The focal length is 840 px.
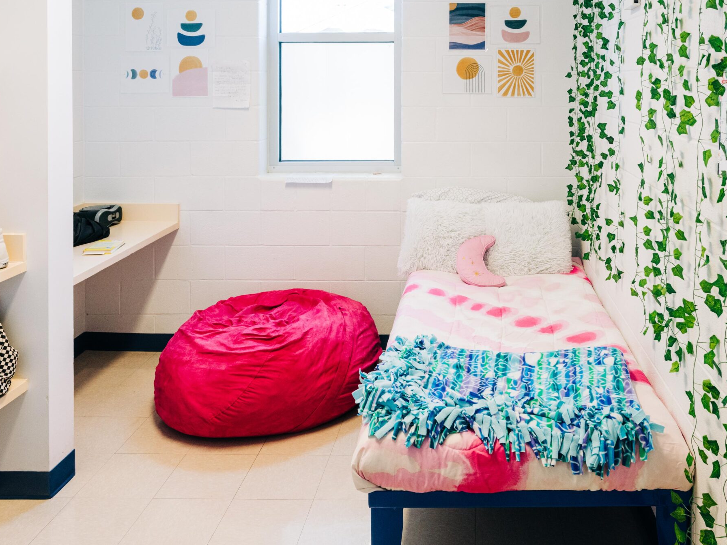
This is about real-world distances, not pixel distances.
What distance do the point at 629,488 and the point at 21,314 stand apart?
202cm

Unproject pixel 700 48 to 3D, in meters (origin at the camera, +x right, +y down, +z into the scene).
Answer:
(0.81, -0.54, 1.96)

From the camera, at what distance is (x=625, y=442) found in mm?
2088

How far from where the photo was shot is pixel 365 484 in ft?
7.13

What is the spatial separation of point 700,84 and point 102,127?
328 centimetres

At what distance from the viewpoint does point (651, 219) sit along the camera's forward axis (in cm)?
251

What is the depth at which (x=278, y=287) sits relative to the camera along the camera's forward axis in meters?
4.48

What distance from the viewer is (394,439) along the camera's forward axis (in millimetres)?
2157

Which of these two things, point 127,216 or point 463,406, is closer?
point 463,406

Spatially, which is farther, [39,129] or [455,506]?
[39,129]

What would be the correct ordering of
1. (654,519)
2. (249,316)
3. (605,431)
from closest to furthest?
(605,431) < (654,519) < (249,316)

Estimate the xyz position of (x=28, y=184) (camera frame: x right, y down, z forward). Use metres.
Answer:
(-1.09, -0.29, 2.82)

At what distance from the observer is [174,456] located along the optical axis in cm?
329

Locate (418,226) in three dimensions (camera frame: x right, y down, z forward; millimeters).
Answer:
(266, -218, 4009)

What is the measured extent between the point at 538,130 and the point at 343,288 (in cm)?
130

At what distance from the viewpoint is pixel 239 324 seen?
150 inches

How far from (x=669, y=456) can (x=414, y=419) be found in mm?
650

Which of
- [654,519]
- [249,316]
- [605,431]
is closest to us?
[605,431]

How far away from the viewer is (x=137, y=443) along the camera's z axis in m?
3.42

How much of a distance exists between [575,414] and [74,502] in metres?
1.75

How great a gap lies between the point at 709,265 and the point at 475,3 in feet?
8.51

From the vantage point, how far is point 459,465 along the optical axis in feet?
6.95
